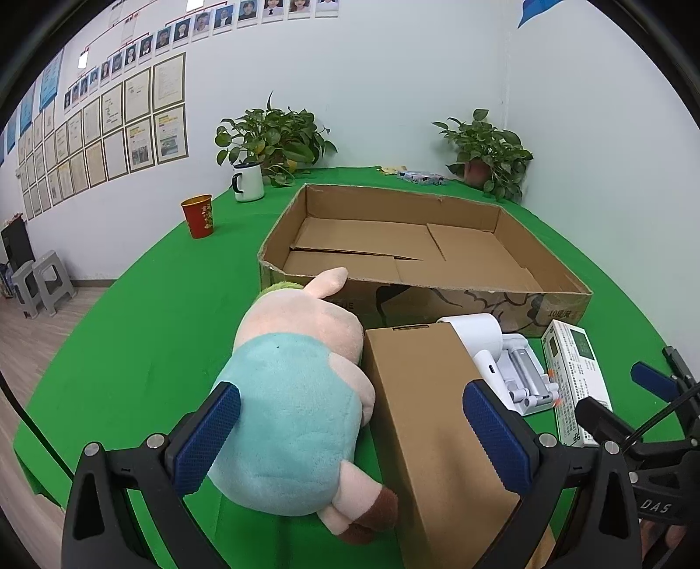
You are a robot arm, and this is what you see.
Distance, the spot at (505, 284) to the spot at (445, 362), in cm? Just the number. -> 29.2
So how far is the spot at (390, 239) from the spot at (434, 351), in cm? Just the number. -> 34.8
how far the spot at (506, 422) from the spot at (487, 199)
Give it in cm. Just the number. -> 109.3
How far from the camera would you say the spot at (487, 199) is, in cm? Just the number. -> 93.1
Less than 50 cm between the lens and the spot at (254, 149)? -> no
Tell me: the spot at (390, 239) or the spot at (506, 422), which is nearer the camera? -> spot at (506, 422)
